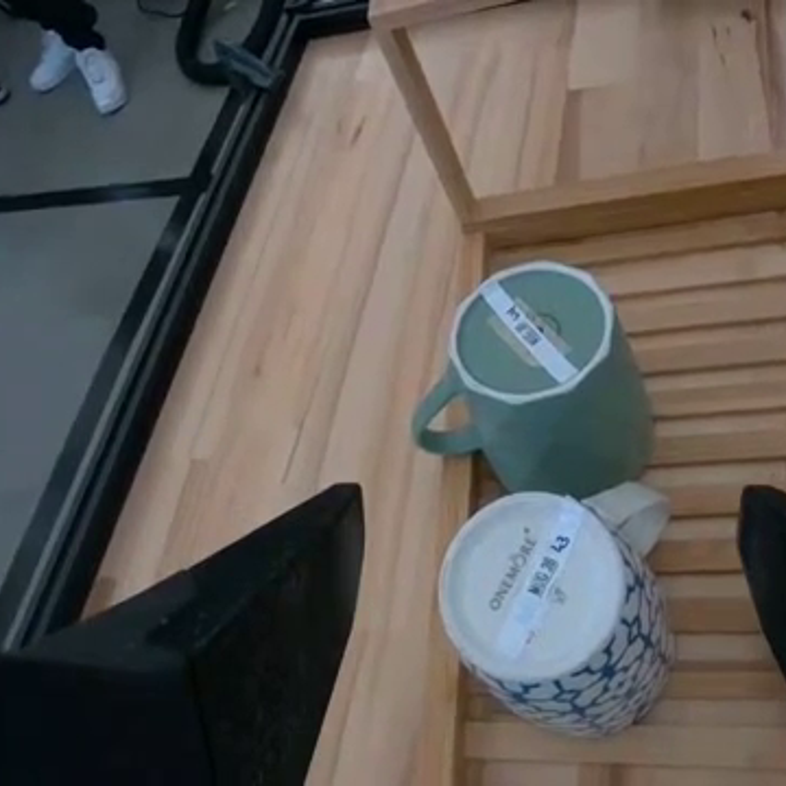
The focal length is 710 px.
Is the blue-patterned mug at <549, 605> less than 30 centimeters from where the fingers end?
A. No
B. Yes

B. Yes

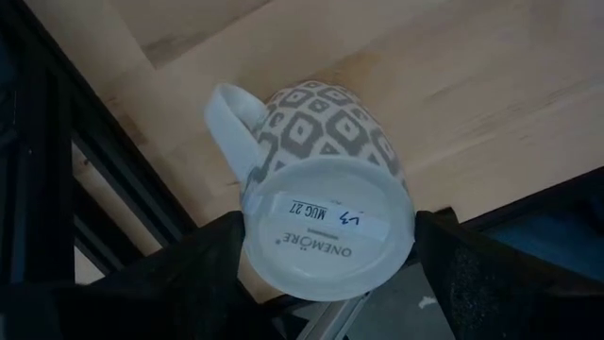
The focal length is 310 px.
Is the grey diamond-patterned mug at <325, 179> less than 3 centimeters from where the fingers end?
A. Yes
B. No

A. Yes

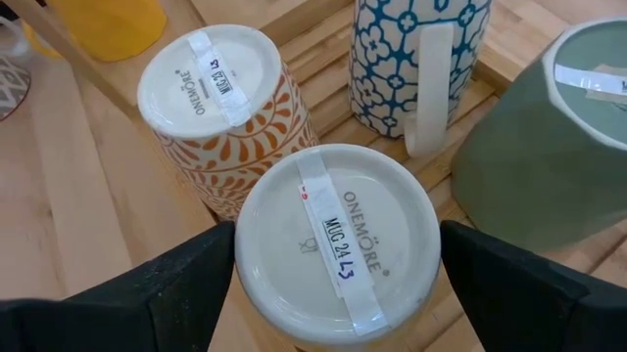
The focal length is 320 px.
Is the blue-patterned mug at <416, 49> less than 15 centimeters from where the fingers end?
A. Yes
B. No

A. Yes

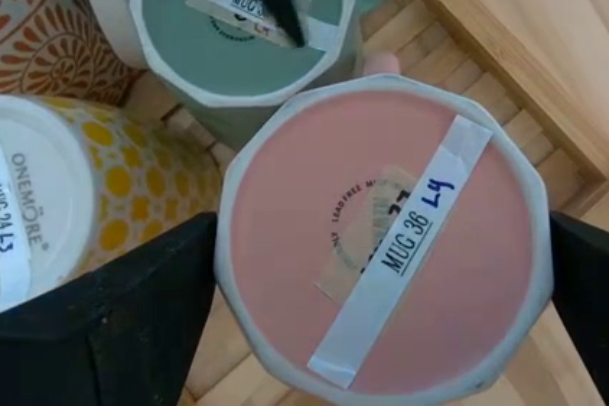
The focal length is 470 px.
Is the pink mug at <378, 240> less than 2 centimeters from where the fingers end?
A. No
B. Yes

B. Yes

